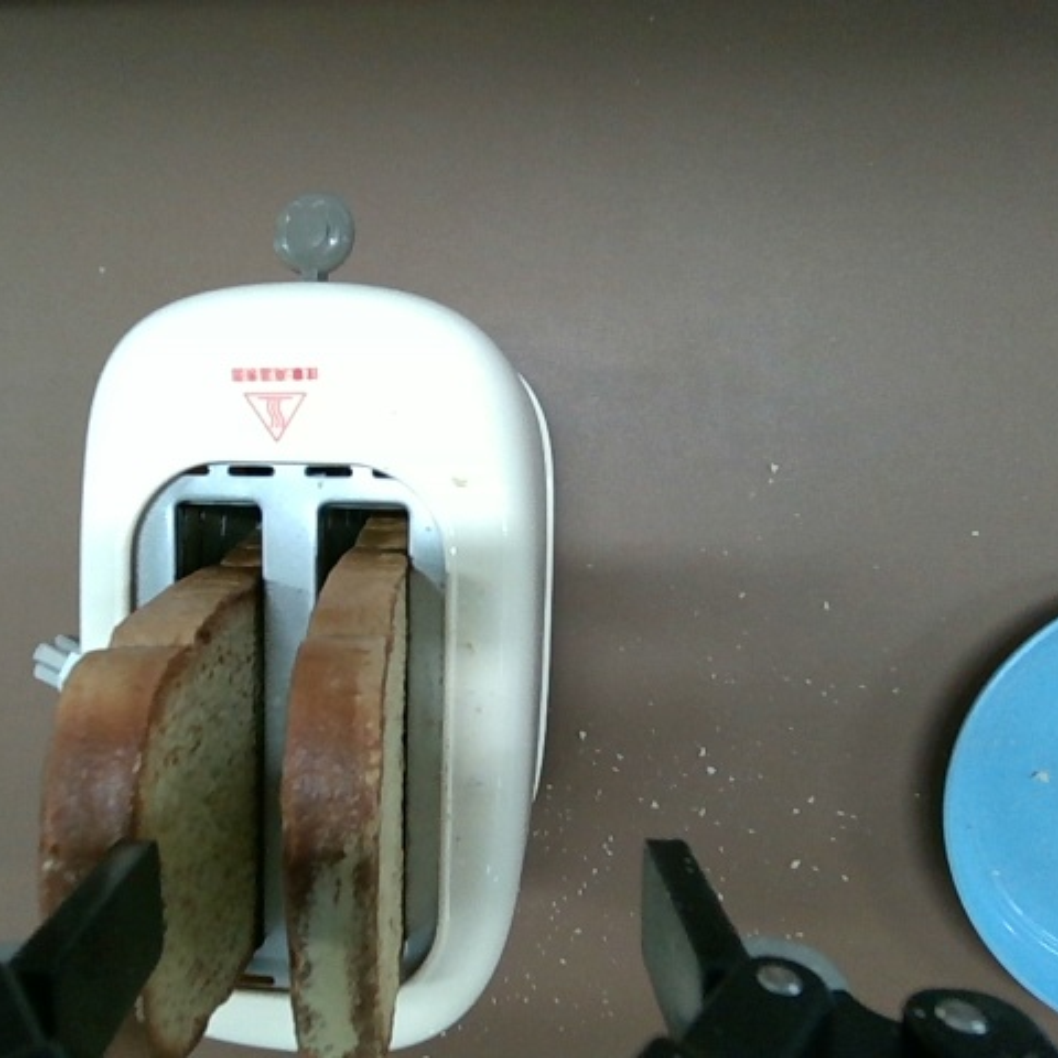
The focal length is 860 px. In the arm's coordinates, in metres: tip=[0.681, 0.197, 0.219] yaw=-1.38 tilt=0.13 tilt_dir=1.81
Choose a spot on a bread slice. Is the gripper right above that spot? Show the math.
Bread slice: pixel (344, 743)
Spot straight below the gripper: (451, 749)
Offset right in the picture: about -0.010 m
Offset up in the picture: about 0.024 m
Picture right, in the arm's axes = (cos(yaw), sin(yaw)) = (cos(-1.38), sin(-1.38)) = (0.190, -0.982)
Picture up, in the arm's axes = (-sin(yaw), cos(yaw)) = (0.982, 0.190)
Move = offset right * picture right + offset up * picture up = -0.010 * (0.190, -0.982) + 0.024 * (0.982, 0.190) = (0.022, 0.014) m
Target = tip + move = (0.681, 0.197) + (0.022, 0.014) = (0.703, 0.211) m
Length of the move = sqrt(0.022^2 + 0.014^2) = 0.026 m
Lined up (within 0.02 m)? 0.026 >= 0.02, so no
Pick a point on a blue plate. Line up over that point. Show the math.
Blue plate: pixel (1050, 787)
Spot straight below the gripper: (451, 749)
Offset right in the picture: about 0.232 m
Offset up in the picture: about -0.067 m
Picture right, in the arm's axes = (cos(yaw), sin(yaw)) = (cos(-1.38), sin(-1.38)) = (0.190, -0.982)
Picture up, in the arm's axes = (-sin(yaw), cos(yaw)) = (0.982, 0.190)
Move = offset right * picture right + offset up * picture up = 0.232 * (0.190, -0.982) + (-0.067) * (0.982, 0.190) = (-0.022, -0.241) m
Target = tip + move = (0.681, 0.197) + (-0.022, -0.241) = (0.659, -0.044) m
Length of the move = sqrt((-0.022)^2 + (-0.241)^2) = 0.242 m
Lined up already (within 0.02 m)? 0.242 >= 0.02, so no
